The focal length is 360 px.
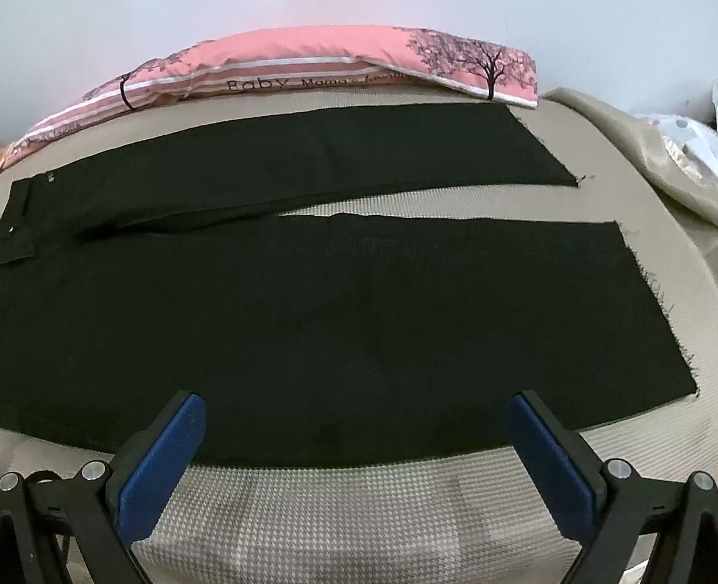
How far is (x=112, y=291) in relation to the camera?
246mm

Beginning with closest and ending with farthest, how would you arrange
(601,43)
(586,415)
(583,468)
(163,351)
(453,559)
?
(583,468) → (453,559) → (586,415) → (163,351) → (601,43)

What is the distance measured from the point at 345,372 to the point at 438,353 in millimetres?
60

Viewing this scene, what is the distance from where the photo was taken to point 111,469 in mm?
64

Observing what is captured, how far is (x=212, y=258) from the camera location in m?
0.267

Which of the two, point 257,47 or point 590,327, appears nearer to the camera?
point 590,327

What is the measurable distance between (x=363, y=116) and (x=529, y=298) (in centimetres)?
29.7

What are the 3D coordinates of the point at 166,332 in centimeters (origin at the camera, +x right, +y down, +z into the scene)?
(-13.7, 2.9, 22.8)

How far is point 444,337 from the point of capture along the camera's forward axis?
22.9 centimetres

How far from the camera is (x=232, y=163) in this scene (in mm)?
345

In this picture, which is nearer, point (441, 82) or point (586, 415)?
point (586, 415)

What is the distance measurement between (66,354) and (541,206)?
44.4cm

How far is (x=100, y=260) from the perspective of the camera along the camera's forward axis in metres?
0.265

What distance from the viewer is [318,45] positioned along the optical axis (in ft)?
1.318

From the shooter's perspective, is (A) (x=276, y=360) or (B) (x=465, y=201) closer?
(A) (x=276, y=360)

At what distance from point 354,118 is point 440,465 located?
38.3cm

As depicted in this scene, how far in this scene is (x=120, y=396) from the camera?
0.197 meters

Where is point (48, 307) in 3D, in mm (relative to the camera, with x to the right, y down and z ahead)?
(-282, 15, 233)

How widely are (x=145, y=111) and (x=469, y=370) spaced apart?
590mm

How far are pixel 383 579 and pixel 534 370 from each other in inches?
6.21

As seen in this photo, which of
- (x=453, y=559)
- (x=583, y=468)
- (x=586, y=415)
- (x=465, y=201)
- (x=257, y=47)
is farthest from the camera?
(x=257, y=47)

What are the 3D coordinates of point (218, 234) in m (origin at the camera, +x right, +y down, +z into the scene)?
(-0.118, -0.049, 0.283)

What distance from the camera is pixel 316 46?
15.82 inches
